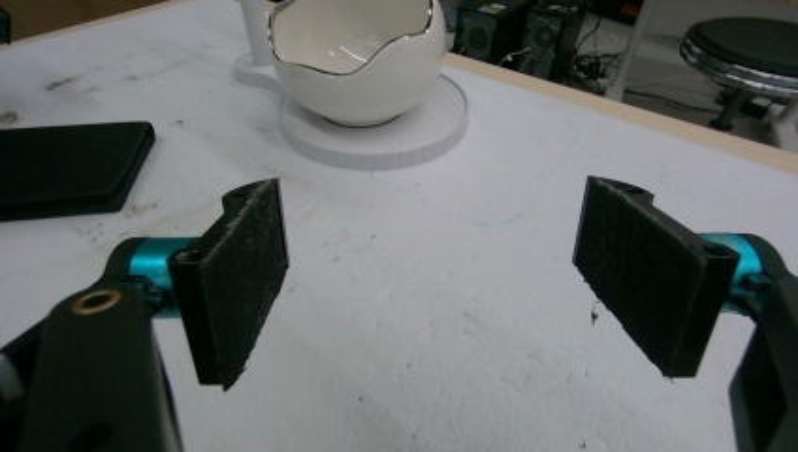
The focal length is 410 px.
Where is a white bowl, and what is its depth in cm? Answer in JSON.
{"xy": [358, 49], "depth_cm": 36.3}
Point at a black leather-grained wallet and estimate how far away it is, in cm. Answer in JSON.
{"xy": [70, 164], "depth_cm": 28.5}
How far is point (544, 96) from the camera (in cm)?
40.1
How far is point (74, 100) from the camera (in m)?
0.387
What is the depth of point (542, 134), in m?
0.353
